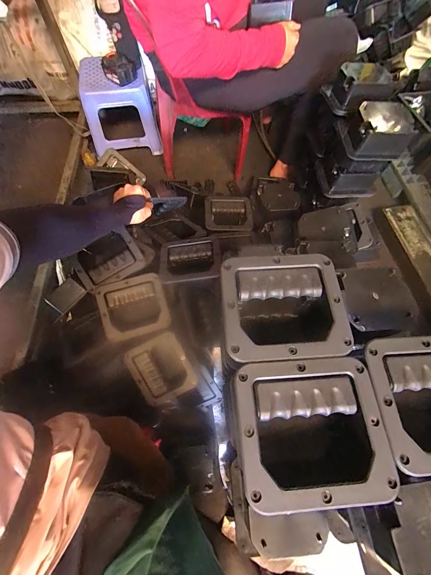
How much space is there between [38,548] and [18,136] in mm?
1637

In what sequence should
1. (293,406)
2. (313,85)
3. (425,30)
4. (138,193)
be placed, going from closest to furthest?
(293,406) → (138,193) → (313,85) → (425,30)

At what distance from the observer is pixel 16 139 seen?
4.264 feet

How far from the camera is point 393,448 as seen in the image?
26.4 cm

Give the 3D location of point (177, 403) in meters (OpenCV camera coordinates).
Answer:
(-0.103, 0.314, 0.714)

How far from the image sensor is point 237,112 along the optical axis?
84.3 centimetres

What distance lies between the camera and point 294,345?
0.303 metres

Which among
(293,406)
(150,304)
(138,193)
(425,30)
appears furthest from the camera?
(425,30)

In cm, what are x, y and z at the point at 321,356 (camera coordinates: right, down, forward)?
(12.0, 7.8, 29.9)

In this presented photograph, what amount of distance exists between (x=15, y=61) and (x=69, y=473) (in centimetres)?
153.5

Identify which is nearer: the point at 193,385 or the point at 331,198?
the point at 193,385

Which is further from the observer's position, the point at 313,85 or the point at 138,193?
the point at 313,85

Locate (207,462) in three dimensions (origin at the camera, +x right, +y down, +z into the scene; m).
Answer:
(-0.020, 0.456, 0.687)

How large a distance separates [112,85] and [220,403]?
1181 mm

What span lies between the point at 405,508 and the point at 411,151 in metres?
1.287

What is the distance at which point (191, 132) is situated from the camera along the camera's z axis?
1.276 meters

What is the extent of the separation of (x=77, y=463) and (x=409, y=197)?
4.532 ft

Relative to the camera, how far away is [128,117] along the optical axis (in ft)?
4.250

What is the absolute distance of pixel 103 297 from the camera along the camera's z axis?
2.008 ft

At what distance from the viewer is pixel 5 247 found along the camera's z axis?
27.1 cm

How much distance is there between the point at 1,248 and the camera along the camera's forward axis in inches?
10.40

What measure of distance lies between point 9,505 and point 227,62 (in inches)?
35.09

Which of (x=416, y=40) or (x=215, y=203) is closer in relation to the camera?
(x=215, y=203)
